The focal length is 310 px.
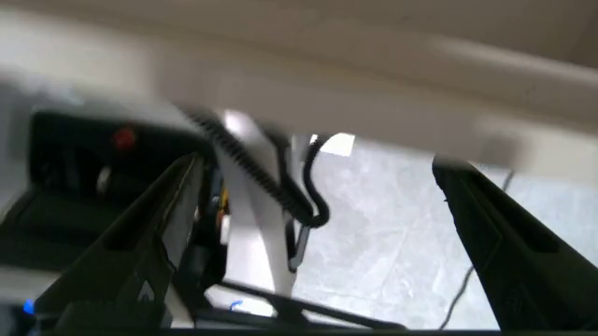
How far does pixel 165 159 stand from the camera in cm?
45.2

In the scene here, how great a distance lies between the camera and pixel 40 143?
1.453 ft

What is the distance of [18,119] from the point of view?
425mm

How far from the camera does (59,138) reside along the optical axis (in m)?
0.45

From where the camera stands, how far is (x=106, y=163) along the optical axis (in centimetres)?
45.3

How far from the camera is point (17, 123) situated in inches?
16.70
